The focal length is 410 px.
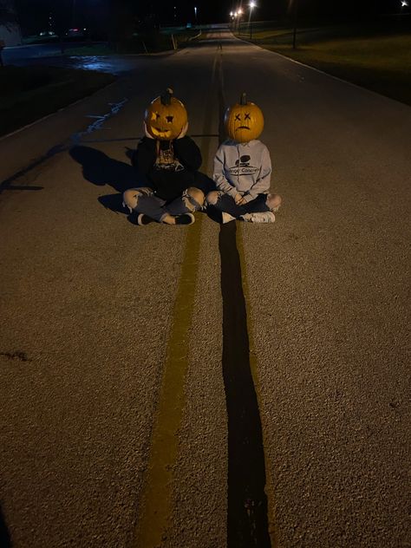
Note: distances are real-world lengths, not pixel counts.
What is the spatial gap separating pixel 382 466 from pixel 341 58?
34316 millimetres

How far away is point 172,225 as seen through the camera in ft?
16.5

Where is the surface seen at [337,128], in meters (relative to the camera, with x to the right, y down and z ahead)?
(3.10, -3.41, 9.71)

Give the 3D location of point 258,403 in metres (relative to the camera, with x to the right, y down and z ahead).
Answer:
(0.33, 0.80, 2.54)

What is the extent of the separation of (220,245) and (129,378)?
2.10 m

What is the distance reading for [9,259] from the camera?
14.3 ft

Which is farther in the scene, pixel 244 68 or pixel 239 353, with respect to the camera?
pixel 244 68

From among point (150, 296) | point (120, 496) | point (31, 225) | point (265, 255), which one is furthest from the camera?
point (31, 225)

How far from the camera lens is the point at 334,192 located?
19.2 ft

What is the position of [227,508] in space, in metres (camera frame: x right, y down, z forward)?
(0.11, 1.12, 1.98)

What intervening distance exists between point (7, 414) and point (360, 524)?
80.8 inches

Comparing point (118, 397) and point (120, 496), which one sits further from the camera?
point (118, 397)

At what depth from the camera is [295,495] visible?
2043mm

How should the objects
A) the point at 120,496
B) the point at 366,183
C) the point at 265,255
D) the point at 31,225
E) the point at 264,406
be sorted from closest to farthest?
the point at 120,496
the point at 264,406
the point at 265,255
the point at 31,225
the point at 366,183

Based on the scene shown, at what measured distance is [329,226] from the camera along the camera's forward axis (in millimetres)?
4844

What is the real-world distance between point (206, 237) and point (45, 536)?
3.30 metres

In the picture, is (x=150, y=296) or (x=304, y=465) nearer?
(x=304, y=465)

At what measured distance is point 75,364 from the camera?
288 centimetres

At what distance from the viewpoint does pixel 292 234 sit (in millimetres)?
4684

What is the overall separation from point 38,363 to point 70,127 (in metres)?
9.45

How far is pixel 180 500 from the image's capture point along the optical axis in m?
2.03

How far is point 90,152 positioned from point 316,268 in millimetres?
6037

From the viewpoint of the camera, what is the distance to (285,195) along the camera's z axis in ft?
19.0
